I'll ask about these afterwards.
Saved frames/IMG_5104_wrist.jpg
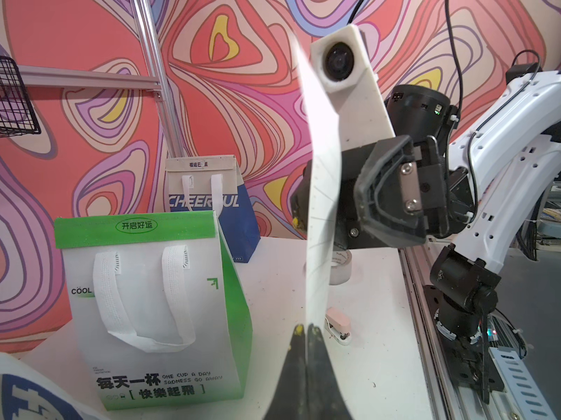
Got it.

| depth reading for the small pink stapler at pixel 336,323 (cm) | 41.2 |
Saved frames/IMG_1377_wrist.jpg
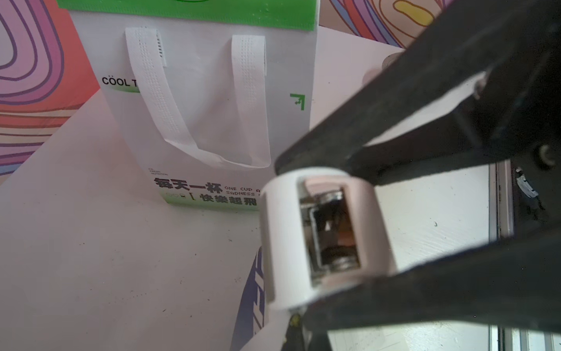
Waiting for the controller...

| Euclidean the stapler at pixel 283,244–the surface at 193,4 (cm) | 19.8 |
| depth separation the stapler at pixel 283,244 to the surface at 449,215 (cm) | 30.0 |
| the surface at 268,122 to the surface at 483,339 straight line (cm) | 35.2 |
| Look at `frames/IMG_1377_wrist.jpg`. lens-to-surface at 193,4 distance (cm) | 20.4 |
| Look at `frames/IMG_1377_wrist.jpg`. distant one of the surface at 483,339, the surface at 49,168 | surface at 49,168 |
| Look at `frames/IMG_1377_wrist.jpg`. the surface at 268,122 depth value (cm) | 25.3 |
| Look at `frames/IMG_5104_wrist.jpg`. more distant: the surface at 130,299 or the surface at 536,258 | surface at 536,258 |
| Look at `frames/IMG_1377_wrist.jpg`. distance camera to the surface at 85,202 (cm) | 41.0 |
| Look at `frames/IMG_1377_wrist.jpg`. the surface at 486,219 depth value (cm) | 37.1 |
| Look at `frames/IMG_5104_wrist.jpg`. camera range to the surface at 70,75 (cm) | 53.5 |
